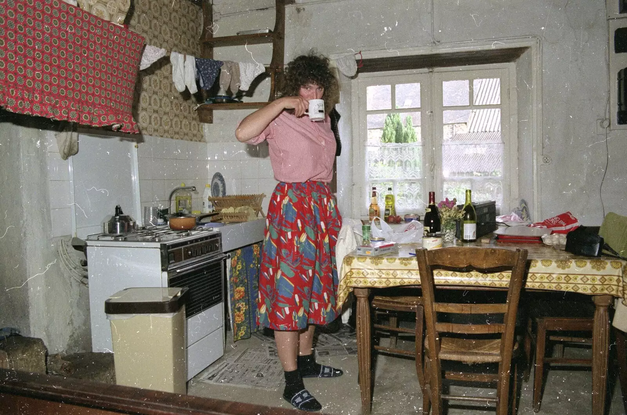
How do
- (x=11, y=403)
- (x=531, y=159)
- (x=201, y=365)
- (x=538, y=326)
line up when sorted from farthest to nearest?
1. (x=531, y=159)
2. (x=201, y=365)
3. (x=538, y=326)
4. (x=11, y=403)

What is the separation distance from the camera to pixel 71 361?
258 centimetres

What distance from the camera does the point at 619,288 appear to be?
6.28 ft

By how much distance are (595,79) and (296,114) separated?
8.50ft

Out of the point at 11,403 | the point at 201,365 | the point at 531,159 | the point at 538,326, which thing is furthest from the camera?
the point at 531,159

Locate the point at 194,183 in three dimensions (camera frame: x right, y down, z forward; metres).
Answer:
(-1.02, -0.21, 4.05)

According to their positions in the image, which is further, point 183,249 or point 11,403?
point 183,249

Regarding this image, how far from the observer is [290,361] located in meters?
2.35

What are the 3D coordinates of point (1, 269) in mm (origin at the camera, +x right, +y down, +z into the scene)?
(-1727, 341, 2592)

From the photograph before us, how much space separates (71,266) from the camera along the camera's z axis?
2.72 meters

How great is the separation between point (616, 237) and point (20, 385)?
2.61 metres

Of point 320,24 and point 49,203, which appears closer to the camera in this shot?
point 49,203

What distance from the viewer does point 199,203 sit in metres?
4.13

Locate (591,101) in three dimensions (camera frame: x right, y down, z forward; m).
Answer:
(2.11, -0.80, 3.55)

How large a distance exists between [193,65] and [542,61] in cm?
265

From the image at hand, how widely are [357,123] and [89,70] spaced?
2.39 metres

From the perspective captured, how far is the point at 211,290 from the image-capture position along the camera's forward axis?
2.92 metres

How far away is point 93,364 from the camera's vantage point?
8.34ft

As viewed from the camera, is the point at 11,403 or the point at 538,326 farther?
the point at 538,326

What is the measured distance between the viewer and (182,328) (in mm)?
2320

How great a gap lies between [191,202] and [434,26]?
8.10 feet

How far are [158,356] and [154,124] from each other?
191 cm

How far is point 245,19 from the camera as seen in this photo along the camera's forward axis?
417 cm
